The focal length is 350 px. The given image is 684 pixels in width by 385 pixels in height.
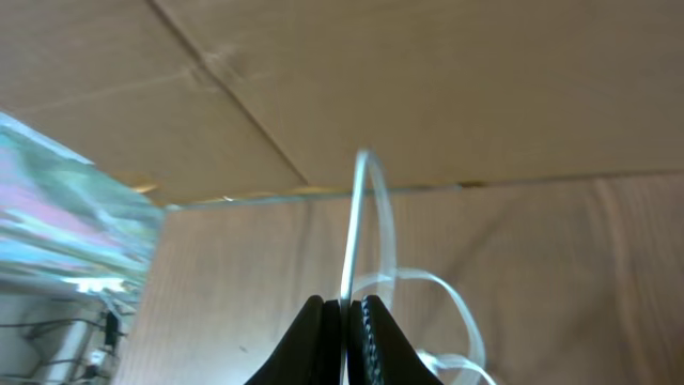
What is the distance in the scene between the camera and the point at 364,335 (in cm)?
7.5

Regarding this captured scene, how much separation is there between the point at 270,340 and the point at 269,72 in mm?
227

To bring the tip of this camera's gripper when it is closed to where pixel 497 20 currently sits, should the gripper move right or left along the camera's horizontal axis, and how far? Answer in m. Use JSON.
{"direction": "right", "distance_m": 0.084}

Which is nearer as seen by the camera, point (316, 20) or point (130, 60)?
point (316, 20)

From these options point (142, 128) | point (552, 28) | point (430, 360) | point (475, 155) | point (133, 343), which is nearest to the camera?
point (552, 28)

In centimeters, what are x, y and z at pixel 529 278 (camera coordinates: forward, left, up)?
(27.1, -14.5, -6.7)

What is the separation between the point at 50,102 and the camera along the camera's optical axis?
0.296 m

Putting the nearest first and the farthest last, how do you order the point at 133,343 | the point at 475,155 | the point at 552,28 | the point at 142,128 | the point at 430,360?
the point at 552,28 < the point at 430,360 < the point at 475,155 < the point at 142,128 < the point at 133,343

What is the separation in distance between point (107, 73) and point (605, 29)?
0.327m

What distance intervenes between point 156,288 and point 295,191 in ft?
0.597

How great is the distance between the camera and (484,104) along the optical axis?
0.794 feet

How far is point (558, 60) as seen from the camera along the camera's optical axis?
20.4cm

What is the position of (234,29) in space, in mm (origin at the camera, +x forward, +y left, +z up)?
(212, 68, 100)

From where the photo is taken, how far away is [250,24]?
0.207m

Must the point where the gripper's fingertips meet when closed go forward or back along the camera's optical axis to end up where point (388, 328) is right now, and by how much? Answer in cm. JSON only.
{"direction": "back", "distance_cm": 2.2}

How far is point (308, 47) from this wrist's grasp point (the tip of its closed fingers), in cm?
17.6

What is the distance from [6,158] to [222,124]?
0.404 metres

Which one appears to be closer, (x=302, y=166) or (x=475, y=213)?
(x=475, y=213)

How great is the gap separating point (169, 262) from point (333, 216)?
0.194 m

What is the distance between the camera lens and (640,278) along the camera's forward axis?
25.0 centimetres

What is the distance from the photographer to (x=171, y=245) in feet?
1.285

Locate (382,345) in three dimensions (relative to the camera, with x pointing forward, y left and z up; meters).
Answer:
(0.066, -0.007, -0.029)

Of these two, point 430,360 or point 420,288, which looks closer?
point 430,360

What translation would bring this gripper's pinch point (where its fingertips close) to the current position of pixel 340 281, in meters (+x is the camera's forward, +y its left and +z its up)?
(0.219, 0.003, -0.047)

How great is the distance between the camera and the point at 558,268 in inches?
10.55

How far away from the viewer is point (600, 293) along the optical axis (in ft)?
0.829

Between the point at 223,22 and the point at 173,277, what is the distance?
27.6cm
